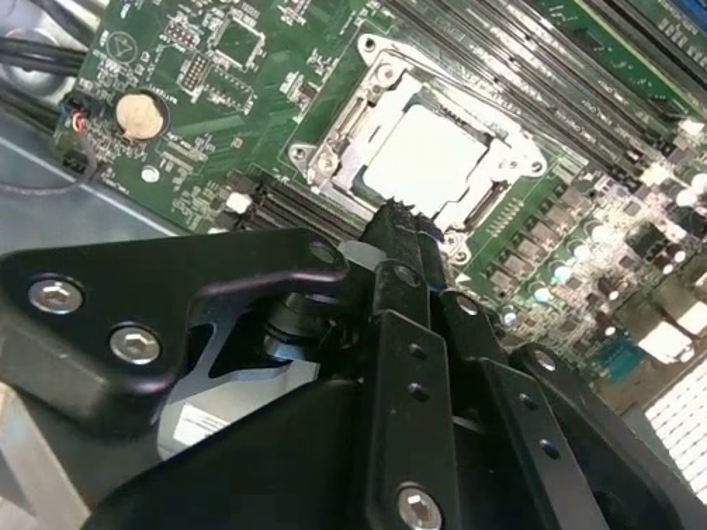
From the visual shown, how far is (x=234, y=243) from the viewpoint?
0.328 ft

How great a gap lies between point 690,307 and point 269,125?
214mm

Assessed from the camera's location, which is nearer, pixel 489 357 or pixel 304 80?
pixel 489 357

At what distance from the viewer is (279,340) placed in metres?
0.107

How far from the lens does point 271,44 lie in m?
0.232

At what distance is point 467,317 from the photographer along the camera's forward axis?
4.78 inches

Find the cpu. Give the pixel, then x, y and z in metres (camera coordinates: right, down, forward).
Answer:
[423,159], at (0.031, -0.046, 0.246)

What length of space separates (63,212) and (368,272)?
16.4cm

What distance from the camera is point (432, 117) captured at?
237 mm

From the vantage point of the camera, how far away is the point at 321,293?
108mm

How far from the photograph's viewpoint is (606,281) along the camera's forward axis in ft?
0.925

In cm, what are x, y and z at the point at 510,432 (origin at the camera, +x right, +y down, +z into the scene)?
(2.4, 2.5, 8.4)

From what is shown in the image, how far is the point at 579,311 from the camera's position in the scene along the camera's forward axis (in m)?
0.293

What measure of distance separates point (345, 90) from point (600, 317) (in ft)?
0.578

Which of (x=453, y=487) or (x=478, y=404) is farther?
(x=478, y=404)

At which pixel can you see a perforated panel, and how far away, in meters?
[706, 447], 0.240 meters

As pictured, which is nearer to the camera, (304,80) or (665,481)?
(665,481)

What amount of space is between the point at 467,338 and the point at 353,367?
0.028 meters

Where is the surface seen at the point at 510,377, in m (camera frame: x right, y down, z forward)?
(0.028, 0.020, 0.097)
